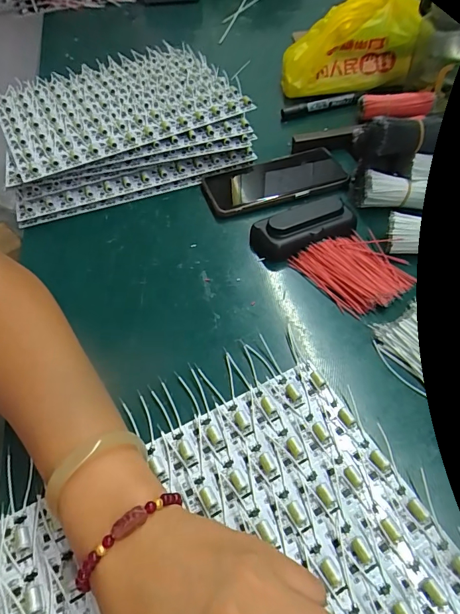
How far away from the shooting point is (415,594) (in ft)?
0.734

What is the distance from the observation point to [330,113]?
56.8 cm

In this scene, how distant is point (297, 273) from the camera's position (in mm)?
385

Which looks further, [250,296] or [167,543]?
[250,296]

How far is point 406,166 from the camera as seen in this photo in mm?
421

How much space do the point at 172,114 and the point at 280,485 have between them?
44.0 cm

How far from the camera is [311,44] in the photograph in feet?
1.795

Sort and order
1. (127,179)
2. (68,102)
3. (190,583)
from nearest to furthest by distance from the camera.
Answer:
(190,583), (127,179), (68,102)

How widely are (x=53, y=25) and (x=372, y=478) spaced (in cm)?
116.0

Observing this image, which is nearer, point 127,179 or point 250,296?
point 250,296

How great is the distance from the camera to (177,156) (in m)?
0.475

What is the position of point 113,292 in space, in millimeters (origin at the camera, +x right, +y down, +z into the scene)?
(-113, -14, 381)

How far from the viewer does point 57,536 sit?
251 millimetres

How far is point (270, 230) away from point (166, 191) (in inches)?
6.24

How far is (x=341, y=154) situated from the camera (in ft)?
1.642

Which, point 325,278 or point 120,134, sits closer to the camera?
point 325,278

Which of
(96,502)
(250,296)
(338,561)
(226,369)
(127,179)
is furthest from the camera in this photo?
(127,179)

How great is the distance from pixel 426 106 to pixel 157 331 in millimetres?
449

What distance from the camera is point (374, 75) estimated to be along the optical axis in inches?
22.47

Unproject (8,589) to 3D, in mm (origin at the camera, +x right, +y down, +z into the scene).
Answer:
(-132, 168, 235)

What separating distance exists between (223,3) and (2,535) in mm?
1012

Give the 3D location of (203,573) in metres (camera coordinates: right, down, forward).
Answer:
(-0.012, 0.119, 0.176)

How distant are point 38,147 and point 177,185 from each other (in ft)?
0.546
